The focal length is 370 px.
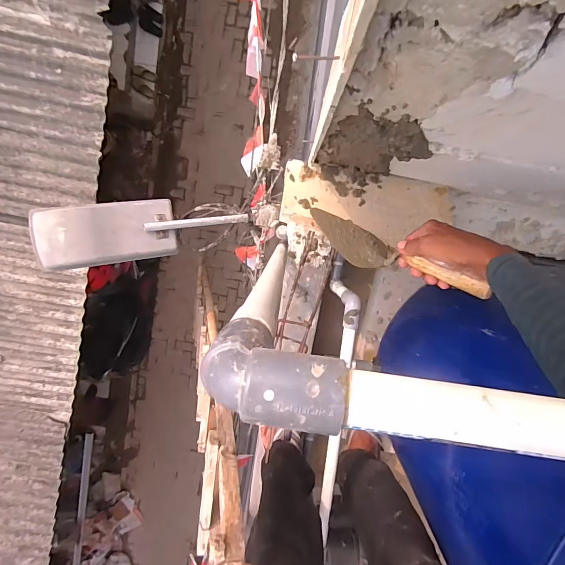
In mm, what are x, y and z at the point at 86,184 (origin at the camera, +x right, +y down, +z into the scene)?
(-860, -431, 1644)

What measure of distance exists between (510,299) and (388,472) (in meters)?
0.70

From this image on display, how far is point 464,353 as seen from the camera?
2.259ft

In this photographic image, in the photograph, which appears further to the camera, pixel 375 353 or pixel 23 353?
pixel 23 353

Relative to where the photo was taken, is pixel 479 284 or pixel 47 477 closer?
pixel 479 284

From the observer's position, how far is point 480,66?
26.2 cm

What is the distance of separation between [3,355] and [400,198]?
1941mm

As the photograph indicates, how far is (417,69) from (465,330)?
54.2cm

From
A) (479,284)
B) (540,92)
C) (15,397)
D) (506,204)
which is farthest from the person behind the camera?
(15,397)

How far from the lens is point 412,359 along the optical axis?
806mm

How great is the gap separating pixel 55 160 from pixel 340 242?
1514 mm

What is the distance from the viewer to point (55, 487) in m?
1.83

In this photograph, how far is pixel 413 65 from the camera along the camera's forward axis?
0.29 metres

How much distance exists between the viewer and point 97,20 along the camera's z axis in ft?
4.95

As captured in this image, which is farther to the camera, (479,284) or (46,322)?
(46,322)

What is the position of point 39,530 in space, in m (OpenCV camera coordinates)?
(-1.200, 1.224, 1.850)

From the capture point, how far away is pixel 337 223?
25.85 inches

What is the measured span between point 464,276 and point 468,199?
397mm

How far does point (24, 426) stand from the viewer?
1826mm

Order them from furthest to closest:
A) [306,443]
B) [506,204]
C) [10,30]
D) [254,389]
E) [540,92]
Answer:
[10,30] → [306,443] → [506,204] → [540,92] → [254,389]

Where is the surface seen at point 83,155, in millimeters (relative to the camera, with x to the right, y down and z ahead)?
(-861, -550, 1625)

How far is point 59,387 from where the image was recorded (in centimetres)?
178.7

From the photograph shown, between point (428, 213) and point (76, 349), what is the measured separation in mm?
1736
